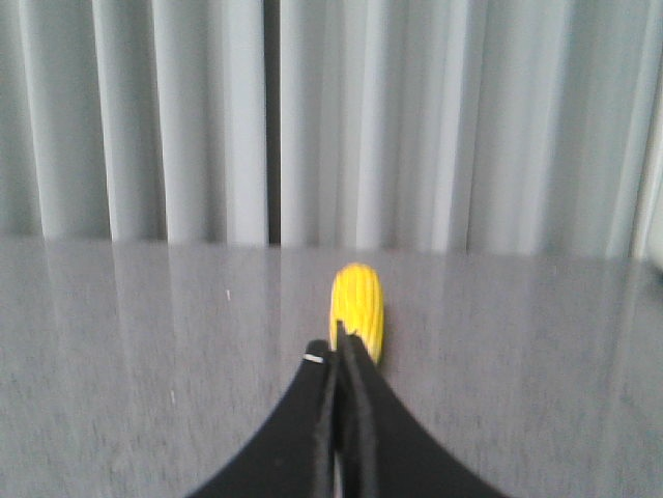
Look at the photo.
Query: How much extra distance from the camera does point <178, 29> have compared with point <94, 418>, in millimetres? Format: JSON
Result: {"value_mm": 364}
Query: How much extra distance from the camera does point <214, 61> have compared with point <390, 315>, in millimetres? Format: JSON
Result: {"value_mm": 209}
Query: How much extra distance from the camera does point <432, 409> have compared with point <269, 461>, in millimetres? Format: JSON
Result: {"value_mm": 300}
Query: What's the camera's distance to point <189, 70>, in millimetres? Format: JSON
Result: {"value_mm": 739}
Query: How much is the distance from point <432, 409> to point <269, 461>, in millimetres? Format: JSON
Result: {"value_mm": 325}
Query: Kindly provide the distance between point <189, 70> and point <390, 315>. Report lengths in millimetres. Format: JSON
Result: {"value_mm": 467}
